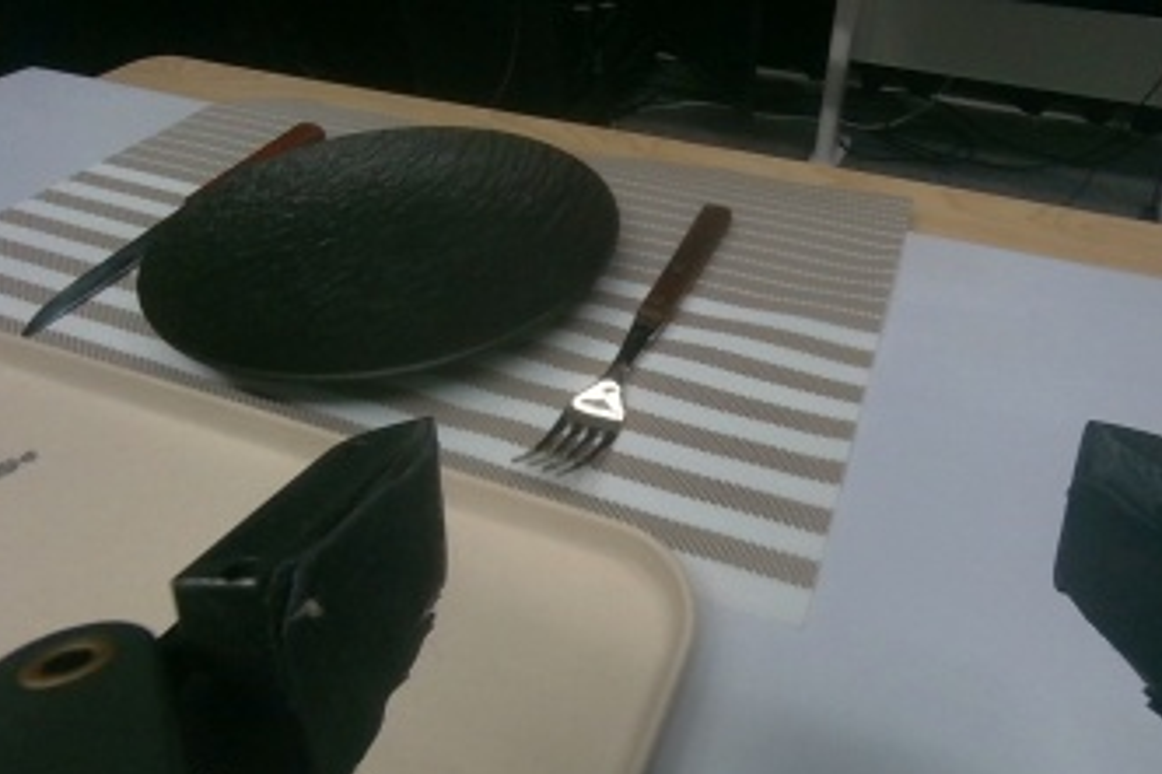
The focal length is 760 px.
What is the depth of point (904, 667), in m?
0.223
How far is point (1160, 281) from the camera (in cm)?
36.5
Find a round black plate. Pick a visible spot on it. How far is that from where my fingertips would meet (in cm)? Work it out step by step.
Where the fingertips would meet: pixel (734, 464), depth ~ 11.2 cm
Round black plate: pixel (379, 246), depth ~ 36.2 cm
Ahead = object depth - fingertip depth = 36.2 - 11.2 = 25.0 cm
Right of the fingertips ~ -14.9 cm
Down from the fingertips ~ -8.9 cm
Total distance = sqrt(ahead**2 + right**2 + down**2) = sqrt(25.0**2 + (-14.9)**2 + (-8.9)**2) = 30.4 cm
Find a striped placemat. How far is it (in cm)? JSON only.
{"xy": [775, 376], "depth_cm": 31.2}
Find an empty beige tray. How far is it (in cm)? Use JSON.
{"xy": [145, 527], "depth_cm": 25.2}
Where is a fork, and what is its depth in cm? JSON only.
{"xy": [635, 344], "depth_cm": 31.8}
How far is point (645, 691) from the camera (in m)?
0.213
